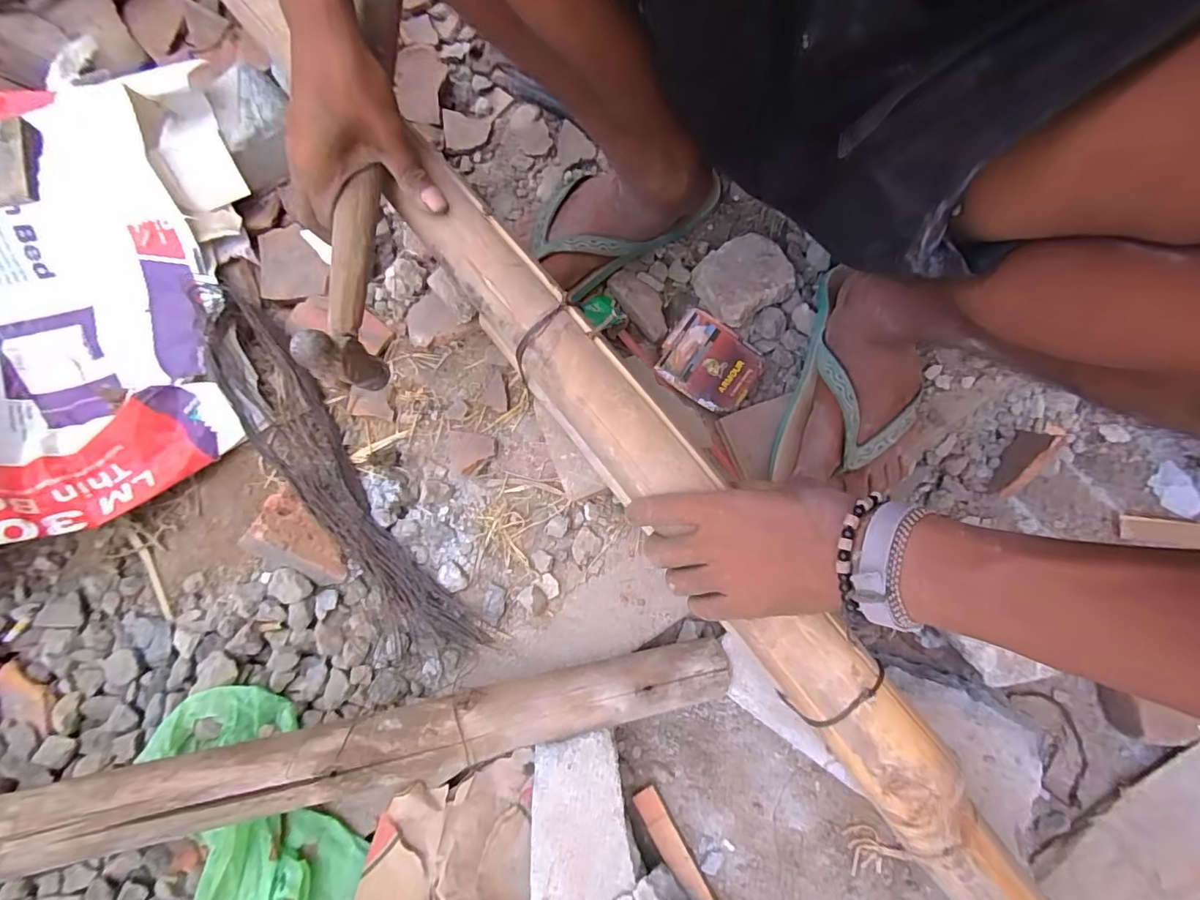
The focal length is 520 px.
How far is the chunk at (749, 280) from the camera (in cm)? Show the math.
Edges: (700, 305), (784, 253)
Physical size ≈ 10.0 cm
Apparent size = √((784 - 700)² + (305 - 253)²) = 99 px
Depth = focal length × physical size / apparent size = 520 × 10.0 / 99 = 52.5 cm
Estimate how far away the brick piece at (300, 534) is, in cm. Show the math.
Edges: (257, 515), (348, 575)
Physical size ≈ 10.1 cm
Apparent size = √((348 - 257)² + (575 - 515)²) = 109 px
Depth = focal length × physical size / apparent size = 520 × 10.1 / 109 = 48.2 cm
